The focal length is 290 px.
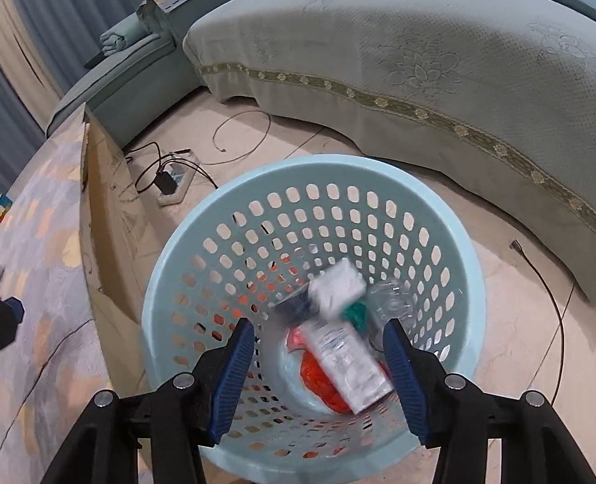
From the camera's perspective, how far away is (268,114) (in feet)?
3.102

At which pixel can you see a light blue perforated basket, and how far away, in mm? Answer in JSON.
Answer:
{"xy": [451, 234], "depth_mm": 185}

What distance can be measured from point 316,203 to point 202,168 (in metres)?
0.697

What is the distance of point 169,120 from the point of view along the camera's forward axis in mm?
1219

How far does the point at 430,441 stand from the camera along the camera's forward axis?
0.185 feet

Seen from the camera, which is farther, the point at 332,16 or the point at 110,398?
the point at 332,16

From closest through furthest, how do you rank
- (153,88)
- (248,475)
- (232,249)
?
(248,475)
(232,249)
(153,88)

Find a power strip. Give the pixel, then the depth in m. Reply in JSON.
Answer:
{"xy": [173, 179], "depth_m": 0.801}

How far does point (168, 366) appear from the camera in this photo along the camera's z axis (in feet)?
0.653

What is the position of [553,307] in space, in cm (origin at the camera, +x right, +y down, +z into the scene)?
(49.2, 12.0, 38.0)

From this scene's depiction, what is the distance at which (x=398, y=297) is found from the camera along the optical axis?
308 millimetres

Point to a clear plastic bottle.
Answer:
(391, 302)

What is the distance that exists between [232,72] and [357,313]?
0.927m

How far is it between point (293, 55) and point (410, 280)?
0.587 meters

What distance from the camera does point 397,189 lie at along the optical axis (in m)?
0.229

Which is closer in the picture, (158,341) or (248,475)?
(248,475)

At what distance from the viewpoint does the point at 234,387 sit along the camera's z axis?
87 millimetres

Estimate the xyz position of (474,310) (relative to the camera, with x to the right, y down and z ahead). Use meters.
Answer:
(0.110, 0.042, 0.152)

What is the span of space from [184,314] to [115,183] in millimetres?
656

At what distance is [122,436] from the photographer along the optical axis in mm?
54
